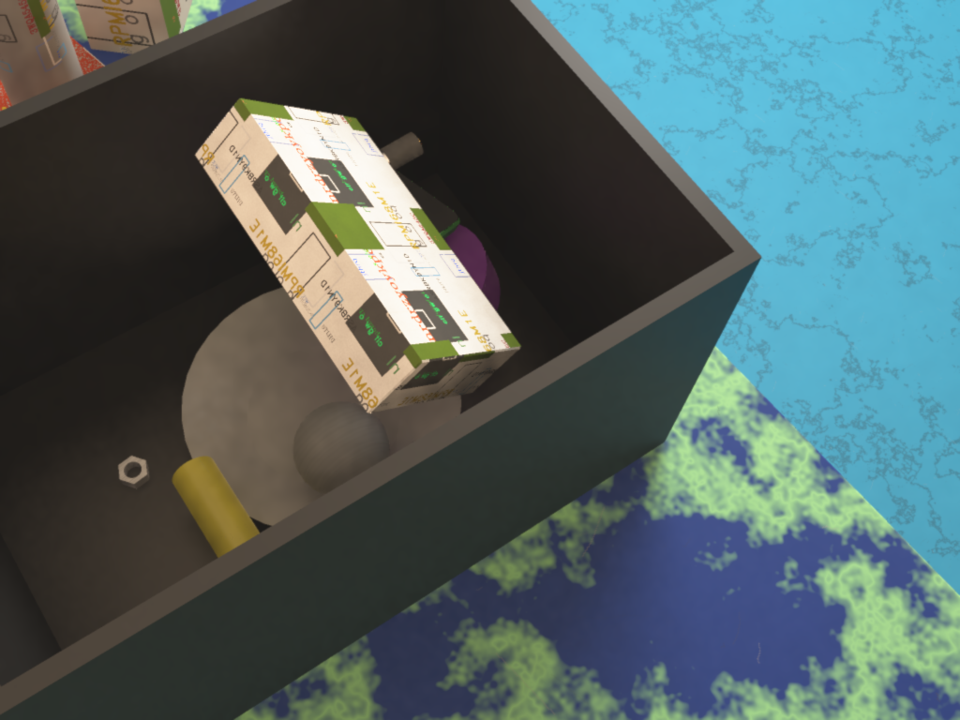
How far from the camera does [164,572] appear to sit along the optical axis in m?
0.671

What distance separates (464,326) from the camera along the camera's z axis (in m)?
0.559

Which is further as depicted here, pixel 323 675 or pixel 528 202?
pixel 528 202

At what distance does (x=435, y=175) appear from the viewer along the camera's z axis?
2.668 ft

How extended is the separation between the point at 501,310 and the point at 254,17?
26.3cm

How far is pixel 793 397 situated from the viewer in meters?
1.535

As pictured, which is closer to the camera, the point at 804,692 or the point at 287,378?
the point at 804,692

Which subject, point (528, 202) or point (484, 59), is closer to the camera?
point (484, 59)

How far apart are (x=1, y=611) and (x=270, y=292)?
0.911 ft

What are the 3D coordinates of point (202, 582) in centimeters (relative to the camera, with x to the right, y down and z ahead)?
(-10.9, 8.7, 45.0)

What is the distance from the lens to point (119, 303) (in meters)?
0.712

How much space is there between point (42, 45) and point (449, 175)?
0.912 feet

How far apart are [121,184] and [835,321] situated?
118.9cm

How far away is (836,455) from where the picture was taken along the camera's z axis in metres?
1.500

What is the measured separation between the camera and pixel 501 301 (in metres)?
0.770

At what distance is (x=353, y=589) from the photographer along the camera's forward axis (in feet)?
1.880

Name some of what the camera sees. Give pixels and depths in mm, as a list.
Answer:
- cylinder [214,504]: 638 mm
- nut [128,466]: 695 mm

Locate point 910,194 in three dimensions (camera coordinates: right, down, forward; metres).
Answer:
(0.639, -0.245, 1.703)
